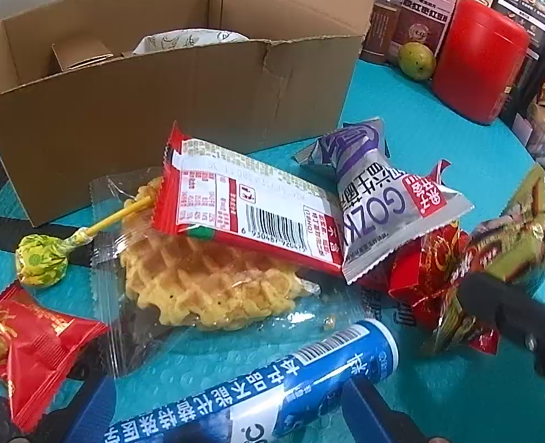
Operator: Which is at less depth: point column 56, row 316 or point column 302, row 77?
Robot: Point column 56, row 316.
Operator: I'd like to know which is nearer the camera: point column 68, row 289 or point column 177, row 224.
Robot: Point column 177, row 224.
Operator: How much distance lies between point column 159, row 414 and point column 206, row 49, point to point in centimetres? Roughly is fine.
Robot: 15 centimetres.
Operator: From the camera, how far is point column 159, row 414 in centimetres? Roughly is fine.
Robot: 9 centimetres.
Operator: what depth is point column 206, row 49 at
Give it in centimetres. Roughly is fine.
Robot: 15 centimetres.
